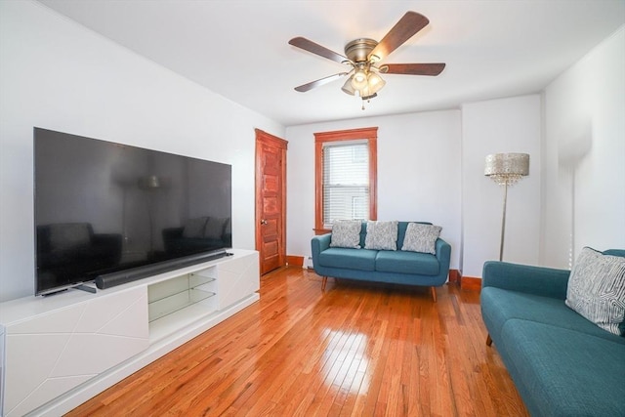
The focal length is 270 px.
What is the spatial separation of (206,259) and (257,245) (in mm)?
1454

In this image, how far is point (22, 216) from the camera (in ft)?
5.86

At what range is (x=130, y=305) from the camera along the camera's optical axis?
1884 millimetres

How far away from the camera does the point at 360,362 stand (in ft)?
6.68

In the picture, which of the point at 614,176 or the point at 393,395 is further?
the point at 614,176

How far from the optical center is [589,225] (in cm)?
245

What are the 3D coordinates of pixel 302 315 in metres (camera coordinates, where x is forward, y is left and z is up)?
(2.85, 0.11, -1.13)

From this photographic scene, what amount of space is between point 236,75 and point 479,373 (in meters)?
3.41

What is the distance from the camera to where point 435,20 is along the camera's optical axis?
200cm

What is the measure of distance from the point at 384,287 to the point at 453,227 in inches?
57.2

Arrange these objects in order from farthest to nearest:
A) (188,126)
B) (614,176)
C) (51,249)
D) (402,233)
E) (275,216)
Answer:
(275,216) > (402,233) > (188,126) > (614,176) > (51,249)

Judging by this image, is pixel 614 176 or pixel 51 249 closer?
pixel 51 249

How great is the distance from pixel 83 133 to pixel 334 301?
2899 millimetres

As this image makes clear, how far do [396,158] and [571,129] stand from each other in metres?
2.05

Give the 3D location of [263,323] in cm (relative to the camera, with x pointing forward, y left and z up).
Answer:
(267, 49, -113)

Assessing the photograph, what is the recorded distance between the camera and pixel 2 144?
1.69m

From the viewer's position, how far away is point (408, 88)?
3250 mm

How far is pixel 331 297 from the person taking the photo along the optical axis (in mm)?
3396

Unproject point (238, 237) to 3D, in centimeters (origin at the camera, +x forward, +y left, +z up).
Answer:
(379, 103, -41)

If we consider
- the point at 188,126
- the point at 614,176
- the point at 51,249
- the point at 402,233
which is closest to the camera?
the point at 51,249

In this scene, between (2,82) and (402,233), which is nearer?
(2,82)

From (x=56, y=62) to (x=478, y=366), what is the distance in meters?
3.76

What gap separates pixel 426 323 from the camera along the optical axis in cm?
268
